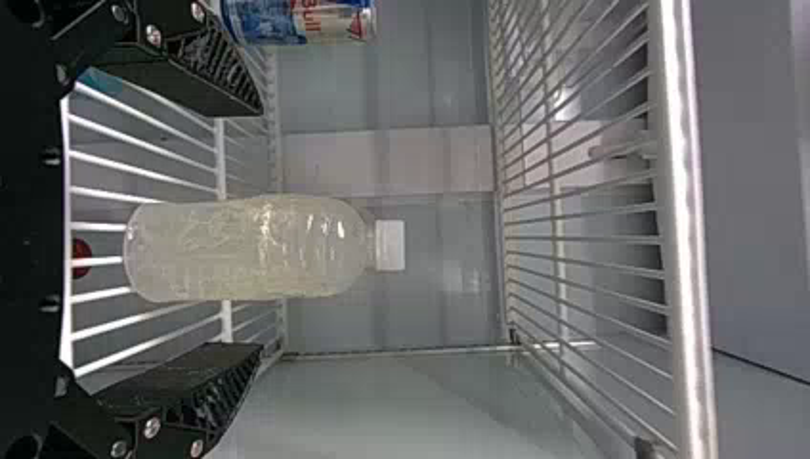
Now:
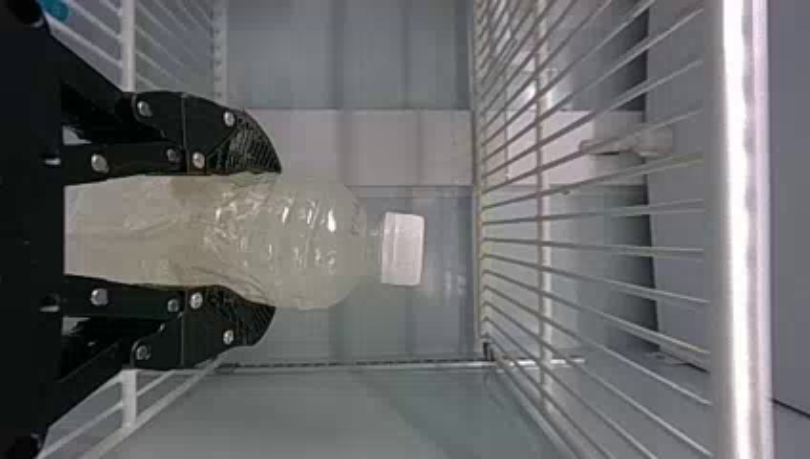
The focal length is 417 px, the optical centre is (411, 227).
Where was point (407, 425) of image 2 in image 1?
[449, 393]
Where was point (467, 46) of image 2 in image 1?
[484, 70]
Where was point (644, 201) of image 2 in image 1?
[651, 199]
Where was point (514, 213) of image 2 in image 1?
[532, 214]
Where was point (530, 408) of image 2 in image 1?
[550, 377]
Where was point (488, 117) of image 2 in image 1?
[506, 131]
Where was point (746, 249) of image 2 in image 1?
[687, 233]
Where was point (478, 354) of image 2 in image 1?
[505, 340]
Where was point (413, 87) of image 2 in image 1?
[438, 106]
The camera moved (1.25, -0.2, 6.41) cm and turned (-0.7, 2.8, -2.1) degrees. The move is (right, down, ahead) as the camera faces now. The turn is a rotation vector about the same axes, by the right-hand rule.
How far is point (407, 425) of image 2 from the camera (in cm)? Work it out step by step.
Match in image 1: (449, 393)
Lens distortion: small
With the camera's turn undone = (449, 393) rotated by (0.7, -2.8, 2.1) degrees = (422, 388)
Disparity in y = 388 - 425 = -37 px
Pixels from centre = 388 - 227 = 161 px
Depth = (focal length · move down - pixels from centre · move ahead) / disparity = (417 · (-0.2) - 161 · 6.41) / (-37) = (-83.4 - 1032.01) / (-37) = -1115.41 / (-37) = 30.1 cm
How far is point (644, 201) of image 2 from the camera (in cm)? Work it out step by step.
Match in image 1: (651, 199)
Lens distortion: small
With the camera's turn undone = (651, 199) rotated by (0.7, -2.8, 2.1) degrees = (626, 203)
Disparity in x = 626 - 644 = -18 px
Pixels from centre = 626 - 411 = 215 px
Depth = (focal length · move right - pixels from centre · move ahead) / disparity = (417 · 1.25 - 215 · 6.41) / (-18) = (521.25 - 1378.15) / (-18) = -856.9 / (-18) = 47.6 cm
